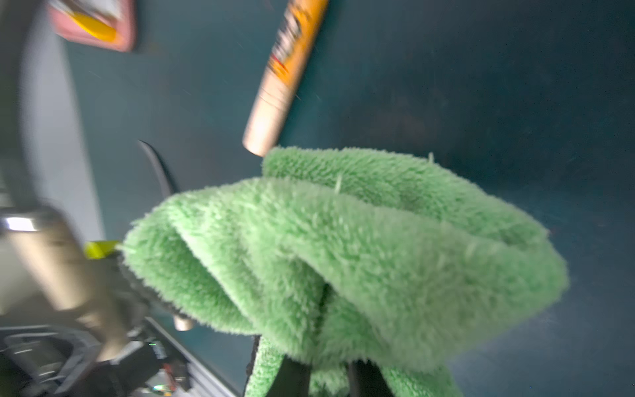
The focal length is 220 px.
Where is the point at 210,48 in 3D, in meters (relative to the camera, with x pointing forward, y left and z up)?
(0.231, 0.115, 0.142)

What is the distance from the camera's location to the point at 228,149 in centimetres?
24.4

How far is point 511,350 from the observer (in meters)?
0.140

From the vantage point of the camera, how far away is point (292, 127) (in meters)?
0.197

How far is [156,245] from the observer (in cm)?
6.6

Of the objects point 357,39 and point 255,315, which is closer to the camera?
point 255,315

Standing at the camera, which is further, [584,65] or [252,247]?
[584,65]

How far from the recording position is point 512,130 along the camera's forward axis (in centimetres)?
12.3

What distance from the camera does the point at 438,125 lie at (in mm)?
140

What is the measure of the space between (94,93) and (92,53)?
6.6 cm

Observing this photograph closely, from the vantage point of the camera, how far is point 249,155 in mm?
227

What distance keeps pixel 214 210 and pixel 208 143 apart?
0.764 ft

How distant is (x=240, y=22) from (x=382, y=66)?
14.3cm

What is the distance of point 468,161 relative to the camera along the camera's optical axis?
135 millimetres

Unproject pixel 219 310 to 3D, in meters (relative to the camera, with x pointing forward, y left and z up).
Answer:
(0.068, 0.032, -0.033)

